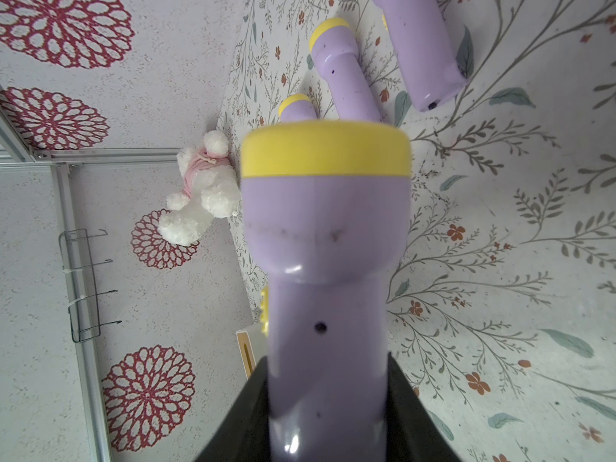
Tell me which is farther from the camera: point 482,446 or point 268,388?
point 482,446

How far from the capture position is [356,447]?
7.1 cm

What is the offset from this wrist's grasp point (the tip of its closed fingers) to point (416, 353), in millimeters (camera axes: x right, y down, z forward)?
(107, 71, 169)

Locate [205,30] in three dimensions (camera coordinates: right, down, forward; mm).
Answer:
(-202, -372, 525)

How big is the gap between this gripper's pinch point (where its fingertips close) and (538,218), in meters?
0.166

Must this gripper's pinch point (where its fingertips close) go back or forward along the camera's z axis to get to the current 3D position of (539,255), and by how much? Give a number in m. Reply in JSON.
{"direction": "forward", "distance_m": 0.065}

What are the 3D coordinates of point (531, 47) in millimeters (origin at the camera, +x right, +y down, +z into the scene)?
(138, -105, 146)

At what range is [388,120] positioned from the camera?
0.246m

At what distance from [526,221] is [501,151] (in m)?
0.048

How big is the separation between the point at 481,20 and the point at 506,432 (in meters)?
0.293

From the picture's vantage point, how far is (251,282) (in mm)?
722

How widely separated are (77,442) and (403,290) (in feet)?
2.536

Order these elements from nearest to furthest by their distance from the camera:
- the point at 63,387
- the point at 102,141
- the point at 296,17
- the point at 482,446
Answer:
the point at 482,446 < the point at 296,17 < the point at 63,387 < the point at 102,141

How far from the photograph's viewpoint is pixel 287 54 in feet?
1.229

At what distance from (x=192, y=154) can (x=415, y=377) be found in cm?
64.5

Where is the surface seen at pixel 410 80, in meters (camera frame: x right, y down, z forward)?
(0.077, -0.104, 0.185)

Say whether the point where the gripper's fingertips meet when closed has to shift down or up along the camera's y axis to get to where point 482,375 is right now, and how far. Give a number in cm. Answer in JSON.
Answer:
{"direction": "down", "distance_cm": 6.5}

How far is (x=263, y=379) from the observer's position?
0.269 ft

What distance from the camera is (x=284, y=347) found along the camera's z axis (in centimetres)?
7.1

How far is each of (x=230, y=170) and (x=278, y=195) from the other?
60.7 cm

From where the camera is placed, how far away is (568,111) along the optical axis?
137 millimetres

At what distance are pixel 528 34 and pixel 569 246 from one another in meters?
0.125

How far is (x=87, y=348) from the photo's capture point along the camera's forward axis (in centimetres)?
63.9

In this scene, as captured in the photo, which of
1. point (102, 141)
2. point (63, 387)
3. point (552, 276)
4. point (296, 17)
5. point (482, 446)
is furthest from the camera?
point (102, 141)

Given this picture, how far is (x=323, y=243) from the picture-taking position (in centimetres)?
6.2

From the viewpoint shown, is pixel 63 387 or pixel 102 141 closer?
pixel 63 387

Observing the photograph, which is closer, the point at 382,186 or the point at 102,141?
the point at 382,186
